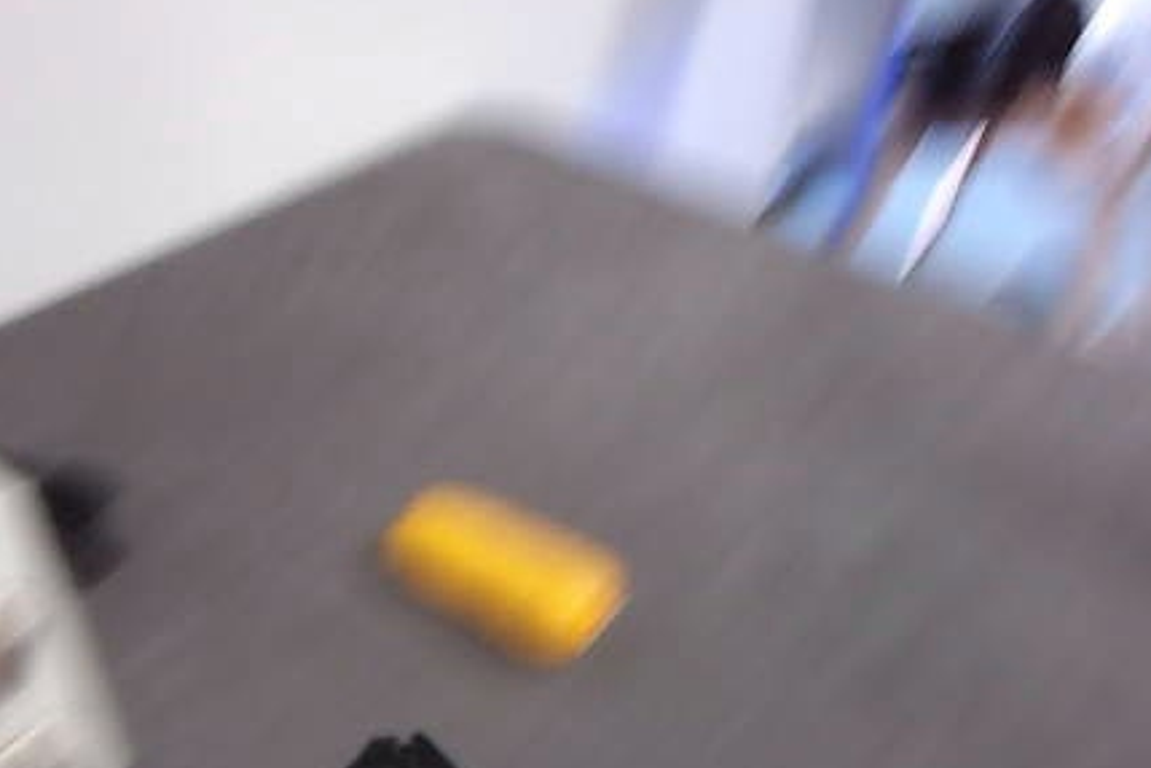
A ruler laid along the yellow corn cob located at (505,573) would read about 13.5 cm.
